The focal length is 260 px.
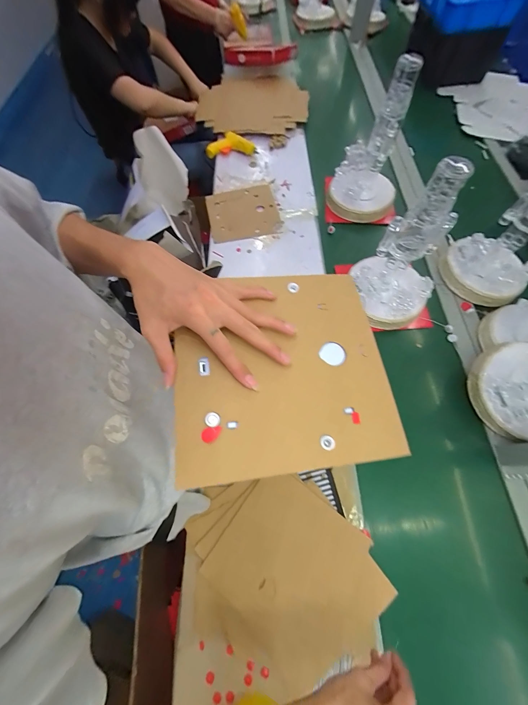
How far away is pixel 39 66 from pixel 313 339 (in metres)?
1.667

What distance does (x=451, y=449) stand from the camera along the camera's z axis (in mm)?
765

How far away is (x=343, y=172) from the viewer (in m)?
0.830

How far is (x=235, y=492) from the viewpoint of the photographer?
1.739 feet

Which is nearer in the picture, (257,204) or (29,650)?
(29,650)

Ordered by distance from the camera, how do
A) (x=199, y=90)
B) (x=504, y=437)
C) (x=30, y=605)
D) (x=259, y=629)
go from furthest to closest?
(x=199, y=90) → (x=504, y=437) → (x=259, y=629) → (x=30, y=605)

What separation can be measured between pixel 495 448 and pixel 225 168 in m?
1.201

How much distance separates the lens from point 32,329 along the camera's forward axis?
181mm

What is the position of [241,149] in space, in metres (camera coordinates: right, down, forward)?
(-0.088, -0.789, 1.021)

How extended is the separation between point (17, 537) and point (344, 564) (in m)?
0.517

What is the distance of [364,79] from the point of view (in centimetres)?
138.1

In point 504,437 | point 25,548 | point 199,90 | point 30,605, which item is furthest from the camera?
point 199,90

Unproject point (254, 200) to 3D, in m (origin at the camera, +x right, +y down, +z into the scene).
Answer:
(-0.034, -0.516, 0.892)

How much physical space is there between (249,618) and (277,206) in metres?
1.044

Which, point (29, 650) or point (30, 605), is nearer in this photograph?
point (29, 650)

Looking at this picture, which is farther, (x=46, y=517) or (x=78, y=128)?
(x=78, y=128)

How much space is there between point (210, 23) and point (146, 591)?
2498 mm

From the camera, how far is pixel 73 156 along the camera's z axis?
126.5 cm

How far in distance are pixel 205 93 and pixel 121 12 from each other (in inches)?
16.87

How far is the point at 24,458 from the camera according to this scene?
16.1 centimetres

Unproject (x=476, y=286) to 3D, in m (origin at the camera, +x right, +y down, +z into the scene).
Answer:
(0.581, -0.180, 0.719)

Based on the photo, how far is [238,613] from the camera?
1.460 ft

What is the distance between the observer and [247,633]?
438mm
